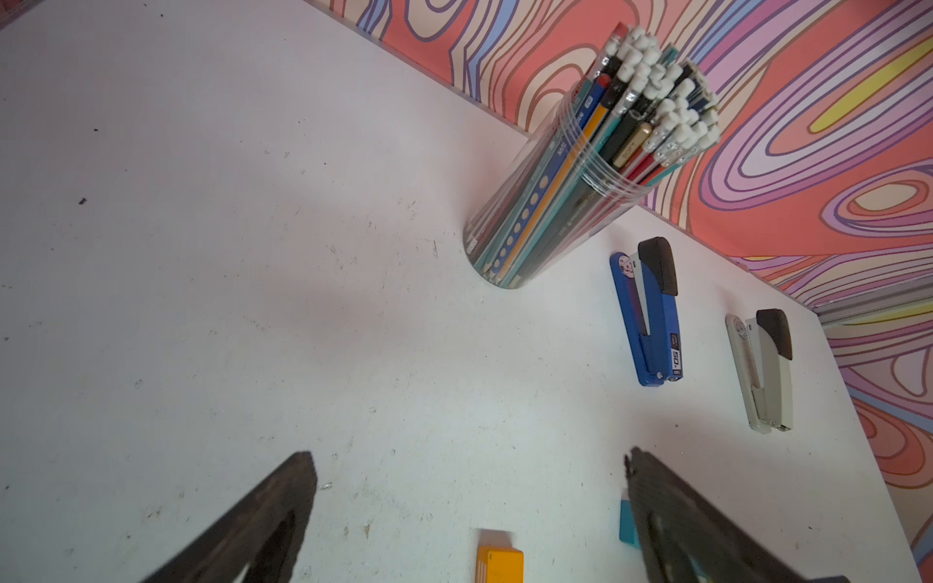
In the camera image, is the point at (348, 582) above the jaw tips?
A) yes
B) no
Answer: B
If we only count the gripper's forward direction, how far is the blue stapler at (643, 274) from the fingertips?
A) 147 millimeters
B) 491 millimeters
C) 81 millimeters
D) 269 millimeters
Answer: D
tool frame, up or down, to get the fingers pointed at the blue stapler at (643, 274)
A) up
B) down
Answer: B
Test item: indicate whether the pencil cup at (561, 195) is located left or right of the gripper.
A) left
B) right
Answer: B
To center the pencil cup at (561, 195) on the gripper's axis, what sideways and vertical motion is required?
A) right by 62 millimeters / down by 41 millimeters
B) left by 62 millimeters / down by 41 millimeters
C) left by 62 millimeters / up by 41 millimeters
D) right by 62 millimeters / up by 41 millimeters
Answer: D
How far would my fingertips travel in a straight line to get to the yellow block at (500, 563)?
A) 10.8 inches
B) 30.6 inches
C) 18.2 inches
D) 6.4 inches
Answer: D
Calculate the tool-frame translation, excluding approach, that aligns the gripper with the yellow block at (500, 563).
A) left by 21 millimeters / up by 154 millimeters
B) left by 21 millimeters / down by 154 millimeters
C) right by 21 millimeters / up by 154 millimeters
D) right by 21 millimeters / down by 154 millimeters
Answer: D
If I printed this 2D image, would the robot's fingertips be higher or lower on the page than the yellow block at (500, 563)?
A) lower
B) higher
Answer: B
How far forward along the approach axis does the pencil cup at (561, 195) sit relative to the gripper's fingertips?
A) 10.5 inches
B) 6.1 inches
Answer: B
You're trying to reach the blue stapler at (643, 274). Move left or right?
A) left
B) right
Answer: B
